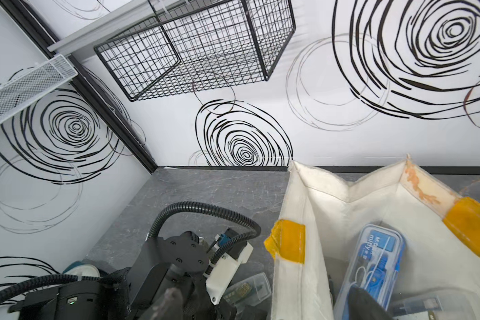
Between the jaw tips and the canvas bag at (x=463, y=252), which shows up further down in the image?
the jaw tips

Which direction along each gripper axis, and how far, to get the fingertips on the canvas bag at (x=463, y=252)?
7.2 in right, then 2.8 in down, then 3.8 in forward

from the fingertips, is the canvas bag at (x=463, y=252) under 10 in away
yes

